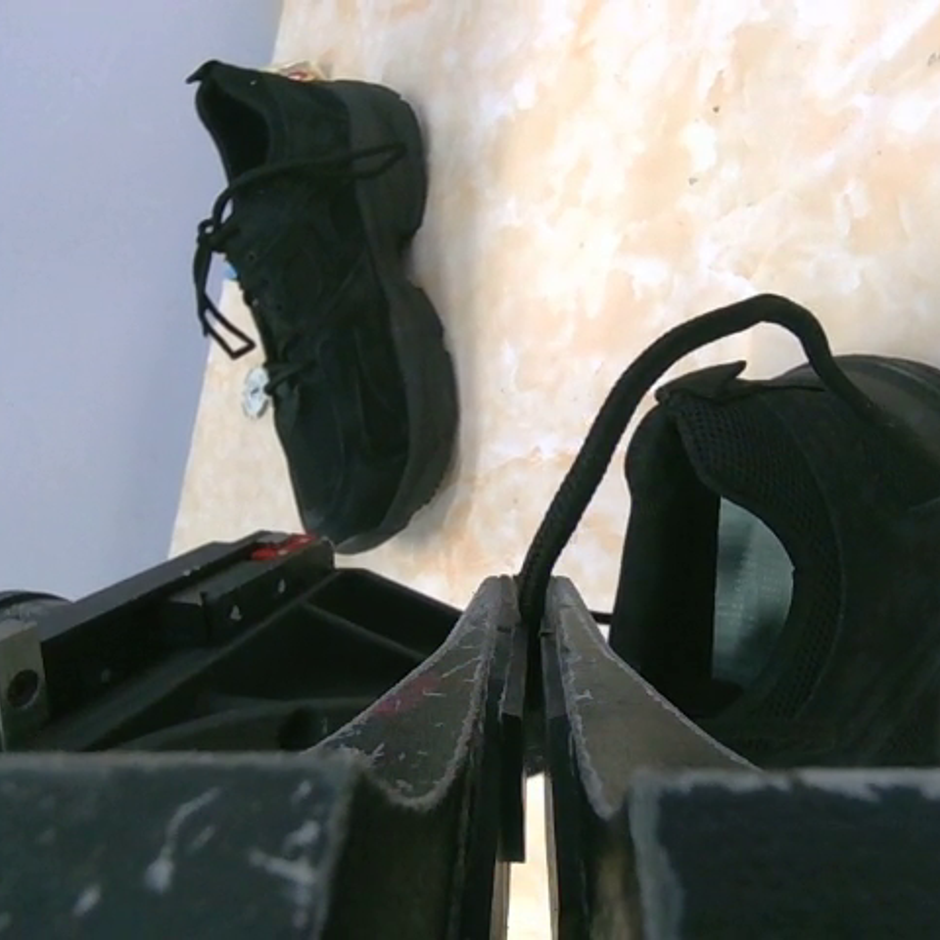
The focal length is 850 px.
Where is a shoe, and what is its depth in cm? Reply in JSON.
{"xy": [314, 220], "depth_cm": 42.8}
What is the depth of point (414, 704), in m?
0.088
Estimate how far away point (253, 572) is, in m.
0.187
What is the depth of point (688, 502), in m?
0.235
